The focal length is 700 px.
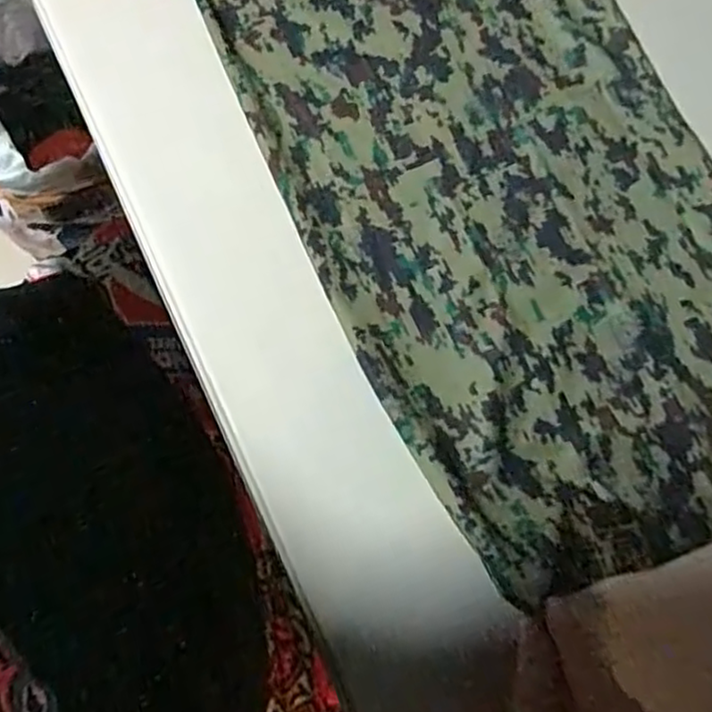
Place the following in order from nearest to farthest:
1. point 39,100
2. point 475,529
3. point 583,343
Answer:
point 475,529
point 583,343
point 39,100

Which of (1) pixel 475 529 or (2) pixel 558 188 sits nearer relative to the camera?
(1) pixel 475 529

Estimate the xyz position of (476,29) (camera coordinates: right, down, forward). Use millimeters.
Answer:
(72, -196, 395)

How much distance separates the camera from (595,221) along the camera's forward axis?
392 millimetres

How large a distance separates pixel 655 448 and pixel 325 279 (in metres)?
0.19

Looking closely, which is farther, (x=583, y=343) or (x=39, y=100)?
(x=39, y=100)

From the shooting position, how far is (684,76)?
1.604 ft

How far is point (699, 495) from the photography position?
0.38m

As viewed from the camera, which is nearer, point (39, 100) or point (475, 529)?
point (475, 529)

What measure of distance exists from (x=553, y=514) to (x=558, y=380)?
68 mm

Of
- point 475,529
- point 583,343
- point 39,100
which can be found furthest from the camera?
point 39,100

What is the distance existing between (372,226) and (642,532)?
203mm

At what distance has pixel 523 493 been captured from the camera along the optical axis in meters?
0.36

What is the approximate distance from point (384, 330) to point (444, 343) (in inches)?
1.28

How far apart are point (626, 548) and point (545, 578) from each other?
0.190 feet

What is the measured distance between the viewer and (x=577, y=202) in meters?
0.39

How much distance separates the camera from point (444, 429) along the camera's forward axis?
14.47 inches

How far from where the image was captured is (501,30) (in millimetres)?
396

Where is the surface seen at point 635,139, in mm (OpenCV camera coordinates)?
(160, -126, 396)

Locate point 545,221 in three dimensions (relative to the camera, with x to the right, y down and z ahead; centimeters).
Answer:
(10.5, -7.8, 38.9)

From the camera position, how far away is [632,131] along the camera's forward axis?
396 millimetres

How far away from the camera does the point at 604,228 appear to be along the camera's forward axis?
0.39 meters

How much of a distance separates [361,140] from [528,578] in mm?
236
